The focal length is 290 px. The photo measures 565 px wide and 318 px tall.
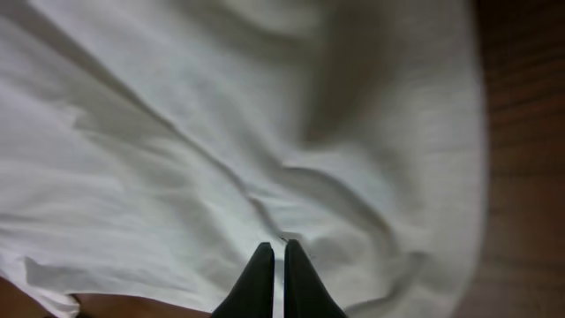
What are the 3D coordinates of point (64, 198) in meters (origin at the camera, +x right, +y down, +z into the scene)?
(-0.162, 0.030, 0.213)

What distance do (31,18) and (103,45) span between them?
0.115ft

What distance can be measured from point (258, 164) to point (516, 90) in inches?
3.99

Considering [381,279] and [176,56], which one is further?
[381,279]

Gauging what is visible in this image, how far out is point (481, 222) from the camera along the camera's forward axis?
0.123 m

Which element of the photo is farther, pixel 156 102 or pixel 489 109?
pixel 156 102

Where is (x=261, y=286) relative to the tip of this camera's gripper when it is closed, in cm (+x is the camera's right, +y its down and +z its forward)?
(-0.4, -0.6, -3.1)

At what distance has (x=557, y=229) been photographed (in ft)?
0.377

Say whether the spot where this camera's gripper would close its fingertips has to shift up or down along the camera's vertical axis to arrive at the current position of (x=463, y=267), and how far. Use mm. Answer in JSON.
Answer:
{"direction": "down", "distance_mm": 20}

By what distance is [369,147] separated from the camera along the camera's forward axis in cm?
11.8

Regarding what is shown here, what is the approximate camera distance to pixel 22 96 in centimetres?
15.8

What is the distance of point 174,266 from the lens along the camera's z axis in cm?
22.1

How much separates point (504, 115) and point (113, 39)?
152mm

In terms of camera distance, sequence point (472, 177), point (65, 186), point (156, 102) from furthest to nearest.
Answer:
point (65, 186) → point (156, 102) → point (472, 177)

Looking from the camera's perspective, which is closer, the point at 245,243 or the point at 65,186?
the point at 245,243

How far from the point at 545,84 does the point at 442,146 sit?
3.4cm

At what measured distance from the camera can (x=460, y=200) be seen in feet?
0.393

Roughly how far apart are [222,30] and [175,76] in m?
0.033

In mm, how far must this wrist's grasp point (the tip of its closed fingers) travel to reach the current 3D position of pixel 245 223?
75

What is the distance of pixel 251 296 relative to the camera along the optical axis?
60 millimetres

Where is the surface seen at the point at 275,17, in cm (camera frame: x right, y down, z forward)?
(-0.1, -4.7, 9.6)

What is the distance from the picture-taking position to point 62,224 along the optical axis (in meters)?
0.237

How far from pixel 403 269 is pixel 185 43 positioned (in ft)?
0.502

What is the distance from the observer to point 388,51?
0.305 ft

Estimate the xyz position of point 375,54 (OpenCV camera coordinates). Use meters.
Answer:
(0.032, -0.034, 0.095)

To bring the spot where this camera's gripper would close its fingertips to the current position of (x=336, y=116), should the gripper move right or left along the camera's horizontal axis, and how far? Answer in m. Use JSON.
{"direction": "right", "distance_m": 0.023}

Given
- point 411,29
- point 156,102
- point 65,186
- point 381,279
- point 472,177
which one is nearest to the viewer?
point 411,29
